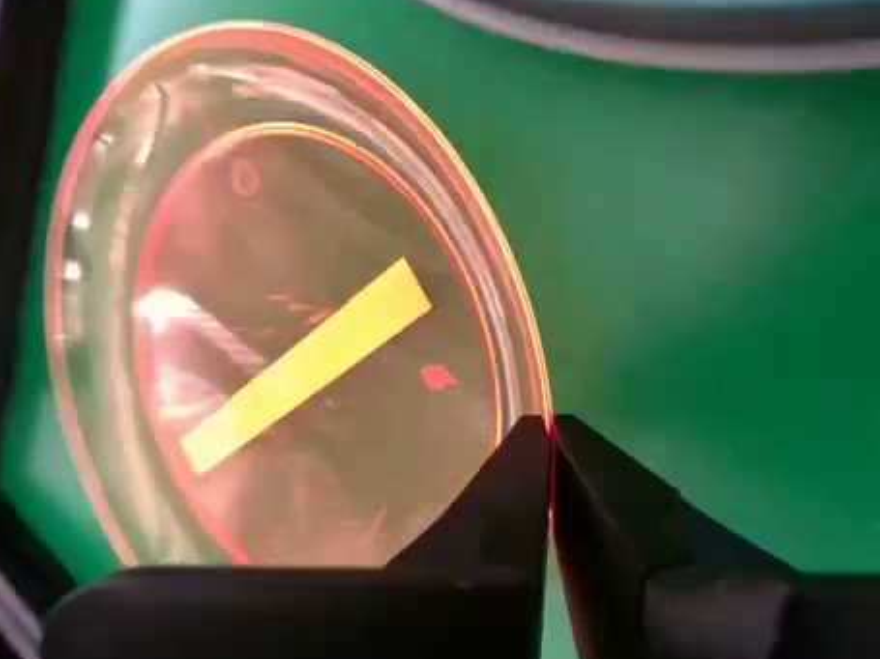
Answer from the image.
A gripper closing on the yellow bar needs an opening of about 12mm.
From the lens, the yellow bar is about 142mm away.
